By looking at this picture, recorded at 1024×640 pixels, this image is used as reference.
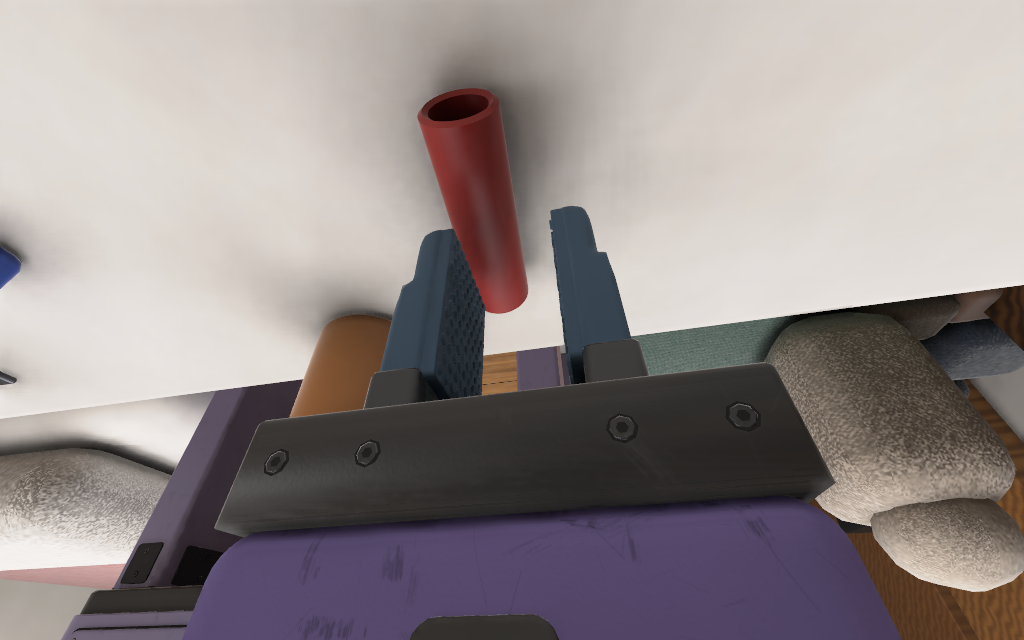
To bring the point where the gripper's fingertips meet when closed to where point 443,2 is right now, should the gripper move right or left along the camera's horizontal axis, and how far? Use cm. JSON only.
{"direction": "left", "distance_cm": 1.9}

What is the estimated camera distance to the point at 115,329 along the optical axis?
0.21 meters

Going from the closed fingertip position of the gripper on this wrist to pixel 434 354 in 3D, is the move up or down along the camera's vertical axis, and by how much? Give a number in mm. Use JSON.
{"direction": "down", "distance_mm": 26}

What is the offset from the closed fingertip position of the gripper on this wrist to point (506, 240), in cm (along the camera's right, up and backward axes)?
(-0.2, 1.0, -0.8)

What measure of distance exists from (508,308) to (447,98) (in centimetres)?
7.9

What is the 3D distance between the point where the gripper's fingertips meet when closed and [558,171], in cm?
4.0

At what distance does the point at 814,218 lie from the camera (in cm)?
15.9

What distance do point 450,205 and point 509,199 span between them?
0.02m

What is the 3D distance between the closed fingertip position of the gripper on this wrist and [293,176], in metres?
0.09

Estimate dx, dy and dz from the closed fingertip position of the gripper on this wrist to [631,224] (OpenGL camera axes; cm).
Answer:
(4.8, 2.1, -3.0)

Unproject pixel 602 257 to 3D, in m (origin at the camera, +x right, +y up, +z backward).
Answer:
(0.022, 0.015, -0.096)

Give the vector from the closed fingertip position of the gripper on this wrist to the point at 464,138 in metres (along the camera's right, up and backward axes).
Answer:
(-0.014, 0.031, 0.023)

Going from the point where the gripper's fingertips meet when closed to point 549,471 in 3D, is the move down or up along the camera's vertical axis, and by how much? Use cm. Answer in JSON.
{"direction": "down", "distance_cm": 4.1}

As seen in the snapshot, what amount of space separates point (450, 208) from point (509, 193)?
0.79 inches

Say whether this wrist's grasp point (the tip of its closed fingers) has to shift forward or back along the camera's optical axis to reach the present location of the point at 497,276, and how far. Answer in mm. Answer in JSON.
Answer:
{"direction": "forward", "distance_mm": 18}

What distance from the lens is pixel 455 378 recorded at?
0.321 ft

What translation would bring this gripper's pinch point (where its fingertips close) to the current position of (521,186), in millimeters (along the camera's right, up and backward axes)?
(3, 31, -15)

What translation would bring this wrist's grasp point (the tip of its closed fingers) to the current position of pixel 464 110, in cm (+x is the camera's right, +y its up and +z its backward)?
(-1.5, 4.7, 0.9)

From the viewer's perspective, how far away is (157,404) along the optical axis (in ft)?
2.45

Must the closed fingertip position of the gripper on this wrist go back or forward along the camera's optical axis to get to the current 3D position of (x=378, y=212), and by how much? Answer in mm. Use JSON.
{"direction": "forward", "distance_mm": 23}
